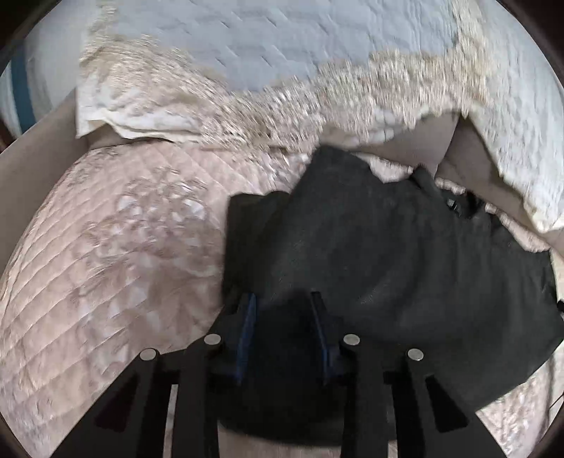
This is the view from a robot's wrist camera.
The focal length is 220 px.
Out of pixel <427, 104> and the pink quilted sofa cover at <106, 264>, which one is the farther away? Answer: Pixel <427, 104>.
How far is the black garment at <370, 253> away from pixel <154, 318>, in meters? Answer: 0.154 meters.
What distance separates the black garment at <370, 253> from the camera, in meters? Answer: 0.138 meters.
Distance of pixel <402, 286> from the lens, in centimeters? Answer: 12.6 centimeters.
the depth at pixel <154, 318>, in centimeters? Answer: 12.2 centimeters.
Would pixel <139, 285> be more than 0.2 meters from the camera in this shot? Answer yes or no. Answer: No.
